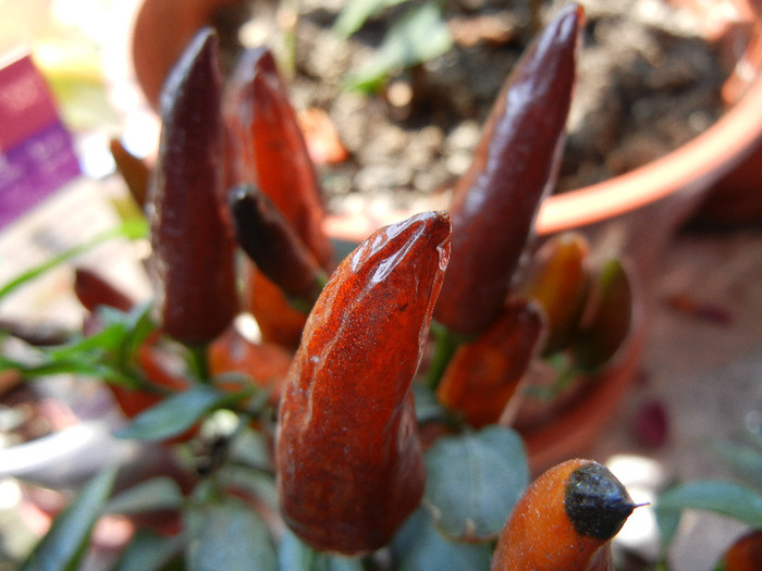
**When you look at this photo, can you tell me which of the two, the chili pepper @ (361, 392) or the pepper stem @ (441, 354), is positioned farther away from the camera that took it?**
pepper stem

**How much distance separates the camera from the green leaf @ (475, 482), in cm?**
13.5

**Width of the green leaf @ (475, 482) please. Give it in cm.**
1.6

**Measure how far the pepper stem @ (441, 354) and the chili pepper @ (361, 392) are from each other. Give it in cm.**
5.2

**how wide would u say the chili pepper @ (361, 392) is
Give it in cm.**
1.4

